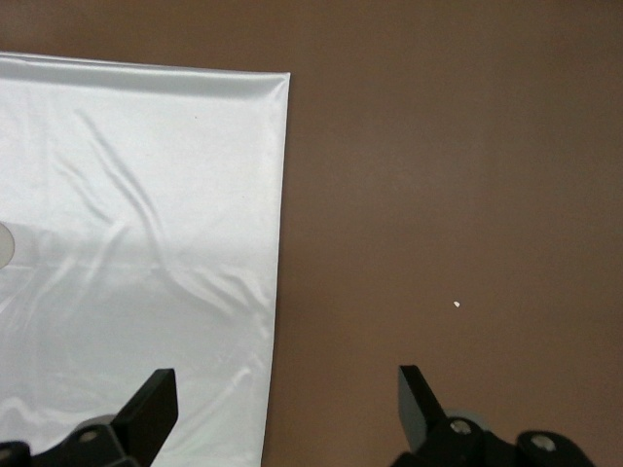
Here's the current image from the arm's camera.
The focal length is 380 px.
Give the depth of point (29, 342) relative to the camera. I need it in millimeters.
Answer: 651 mm.
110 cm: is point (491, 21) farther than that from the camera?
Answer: No.
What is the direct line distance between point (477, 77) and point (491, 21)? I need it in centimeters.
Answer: 8.7 cm.
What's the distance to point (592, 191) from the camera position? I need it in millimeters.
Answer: 607 mm.
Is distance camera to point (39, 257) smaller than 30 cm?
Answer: No.
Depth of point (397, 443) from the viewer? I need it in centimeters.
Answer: 65.2 cm.
